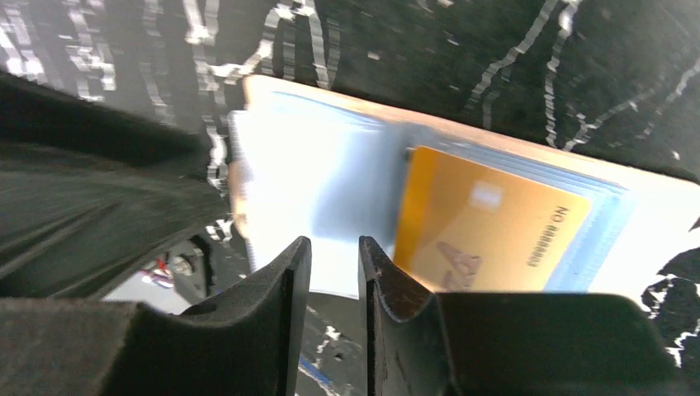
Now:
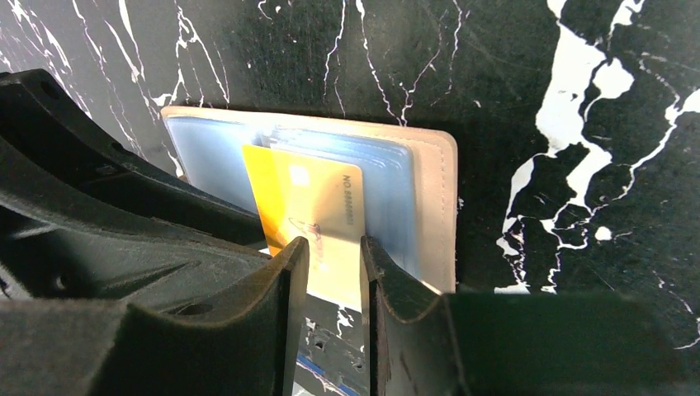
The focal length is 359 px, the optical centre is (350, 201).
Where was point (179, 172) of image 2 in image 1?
[218, 152]
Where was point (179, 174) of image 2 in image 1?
[217, 156]
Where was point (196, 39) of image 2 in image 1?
[310, 12]
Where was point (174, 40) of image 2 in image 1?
[269, 7]
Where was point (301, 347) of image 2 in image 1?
[307, 353]
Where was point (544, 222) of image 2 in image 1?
[697, 287]
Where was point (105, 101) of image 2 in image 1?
[137, 56]
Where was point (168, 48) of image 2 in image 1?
[259, 14]
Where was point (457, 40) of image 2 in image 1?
[685, 86]
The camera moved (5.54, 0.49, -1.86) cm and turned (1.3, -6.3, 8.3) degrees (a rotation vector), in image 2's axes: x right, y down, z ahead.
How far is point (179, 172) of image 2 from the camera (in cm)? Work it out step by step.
Match in image 1: (218, 152)
Lens distortion: small
Without the rotation = (218, 152) rotated by (-1.3, 6.3, -8.3) degrees = (257, 178)
Disparity in x = 257 - 179 = 78 px
Pixels from centre = 257 - 350 = -93 px
Depth = (focal length · move right - pixels from centre · move ahead) / disparity = (359 · 5.54 - (-93) · (-1.86)) / 78 = (1988.86 - 172.98) / 78 = 1815.88 / 78 = 23.3 cm
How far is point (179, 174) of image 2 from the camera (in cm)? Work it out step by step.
Match in image 1: (217, 156)
Lens distortion: small
Without the rotation = (217, 156) rotated by (-1.3, 6.3, -8.3) degrees = (256, 182)
Disparity in x = 256 - 179 = 77 px
Pixels from centre = 256 - 350 = -94 px
Depth = (focal length · move right - pixels from centre · move ahead) / disparity = (359 · 5.54 - (-94) · (-1.86)) / 77 = (1988.86 - 174.84) / 77 = 1814.02 / 77 = 23.6 cm
